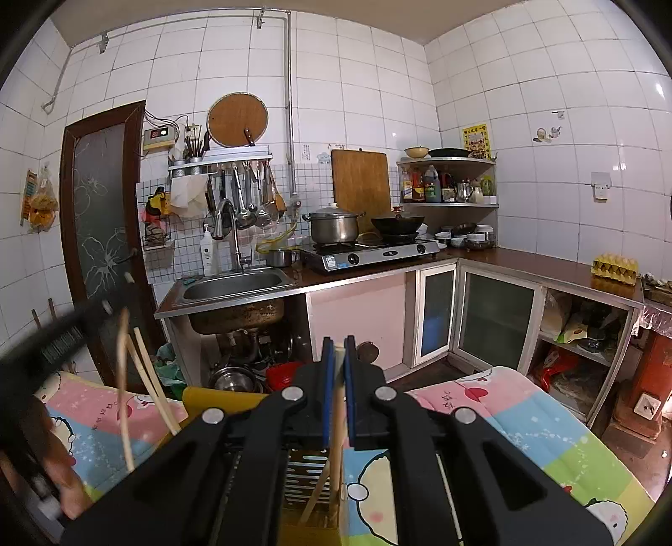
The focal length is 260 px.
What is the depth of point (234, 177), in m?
1.26
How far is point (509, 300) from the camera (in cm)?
110.5
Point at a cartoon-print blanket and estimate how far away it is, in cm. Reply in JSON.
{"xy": [535, 423], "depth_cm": 22.7}
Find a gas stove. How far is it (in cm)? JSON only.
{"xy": [325, 258], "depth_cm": 112.8}
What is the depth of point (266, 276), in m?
1.21
